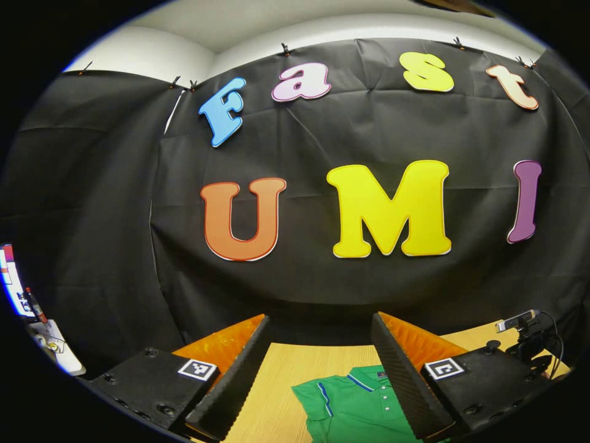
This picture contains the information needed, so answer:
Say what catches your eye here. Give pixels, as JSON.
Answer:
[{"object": "black stand", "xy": [524, 339]}]

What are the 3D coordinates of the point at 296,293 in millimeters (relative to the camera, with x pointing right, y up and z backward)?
(-1, -251, -574)

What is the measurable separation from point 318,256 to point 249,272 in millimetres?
232

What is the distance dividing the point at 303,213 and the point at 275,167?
0.196 meters

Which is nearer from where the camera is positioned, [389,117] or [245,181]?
[389,117]

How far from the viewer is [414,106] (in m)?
0.440

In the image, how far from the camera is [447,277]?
447 mm

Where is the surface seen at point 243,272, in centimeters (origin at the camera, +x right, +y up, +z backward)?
(-17.2, -18.5, -61.1)

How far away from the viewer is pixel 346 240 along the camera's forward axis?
1.746 feet

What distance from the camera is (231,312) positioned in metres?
0.637

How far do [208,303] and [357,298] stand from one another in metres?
0.558

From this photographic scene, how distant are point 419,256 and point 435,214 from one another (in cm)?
14.9

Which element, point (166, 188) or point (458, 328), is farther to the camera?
point (166, 188)

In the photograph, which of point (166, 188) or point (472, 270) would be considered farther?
point (166, 188)

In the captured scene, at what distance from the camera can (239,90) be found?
0.649 m

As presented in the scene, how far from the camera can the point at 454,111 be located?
392 millimetres

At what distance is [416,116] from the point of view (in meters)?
0.444

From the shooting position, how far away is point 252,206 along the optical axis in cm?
61.5
